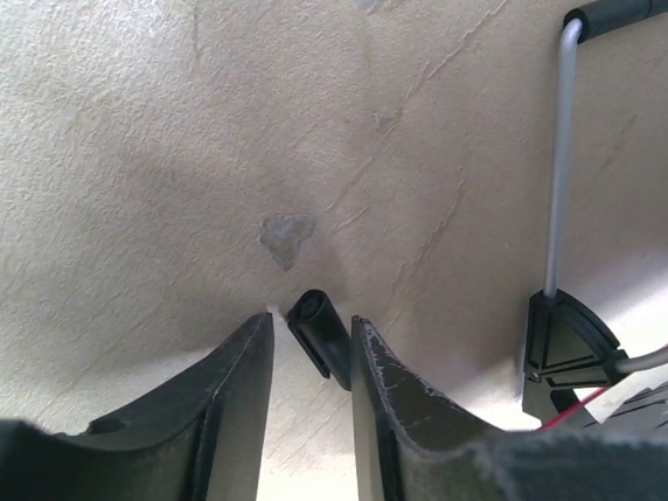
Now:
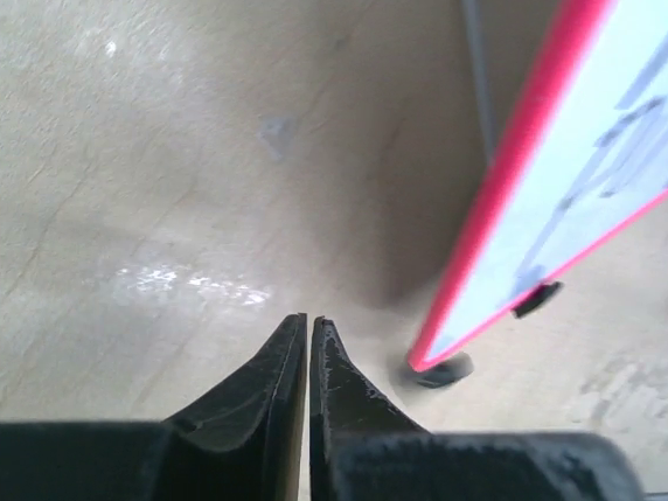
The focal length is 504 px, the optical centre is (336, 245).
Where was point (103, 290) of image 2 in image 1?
hidden
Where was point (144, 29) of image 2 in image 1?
[102, 102]
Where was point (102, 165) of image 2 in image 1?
[30, 282]
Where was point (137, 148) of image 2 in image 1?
[83, 260]
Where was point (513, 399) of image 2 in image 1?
hidden
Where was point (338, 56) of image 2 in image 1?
[380, 138]
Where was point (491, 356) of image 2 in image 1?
hidden
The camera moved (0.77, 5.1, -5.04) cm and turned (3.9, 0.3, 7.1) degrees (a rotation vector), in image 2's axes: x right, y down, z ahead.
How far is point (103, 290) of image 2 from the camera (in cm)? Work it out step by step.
In image 1: hidden, so can't triangulate
Estimated depth ~ 17.6 cm
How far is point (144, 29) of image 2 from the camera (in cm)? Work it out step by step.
In image 1: (102, 102)
Lens distortion: small
Without the rotation = (102, 102) rotated by (-3.9, -0.3, -7.1) degrees = (89, 168)
Disparity in y = 168 - 29 = 139 px
Pixels from centre = 168 - 245 = -77 px
Depth = (focal length * move down - pixels from centre * move ahead) / disparity = (504 * 5.1 - (-77) * (-5.04)) / 139 = (2570.4 - 388.08) / 139 = 2182.32 / 139 = 15.7 cm
